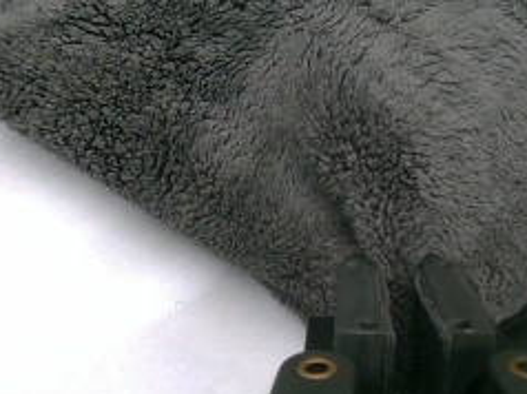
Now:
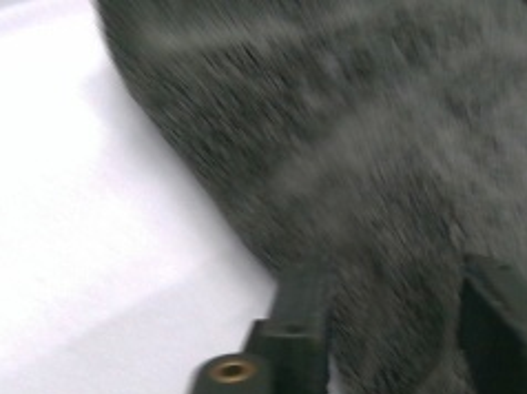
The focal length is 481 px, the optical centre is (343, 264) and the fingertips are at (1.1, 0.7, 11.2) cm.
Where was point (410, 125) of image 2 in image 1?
[333, 49]
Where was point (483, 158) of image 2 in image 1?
[428, 71]
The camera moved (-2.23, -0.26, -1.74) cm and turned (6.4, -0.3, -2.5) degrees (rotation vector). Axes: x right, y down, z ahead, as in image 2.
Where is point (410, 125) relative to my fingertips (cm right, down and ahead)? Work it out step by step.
Match in image 1: (333, 49)
Lens distortion: small
Corrected for the turn = (333, 49) rotated by (-6.4, 0.3, 2.5) degrees = (344, 110)
Shift in x = 344 − 410 = -66 px
Pixels from centre = 344 − 343 = 1 px
Depth = (focal length × move right − pixels from centre × move ahead) ÷ shift = (481 × (-2.23) − 1 × (-1.74)) ÷ (-66) = (-1072.63 − (-1.74)) ÷ (-66) = -1070.89 ÷ (-66) = 16.2 cm
Right of the camera = (x − centre x) × depth ÷ focal length = (410 − 343) × 16.2 ÷ 481 = 2.3 cm
Down from the camera = (y − centre y) × depth ÷ focal length = (125 − 264) × 16.2 ÷ 481 = -4.7 cm
Offset = (right, down, depth) − fingertips = (2.3, -4.7, 16.2) − (1.1, 0.7, 11.2) = (1.2, -5.4, 5.0) cm
Would the fingertips close on that exact spot? no
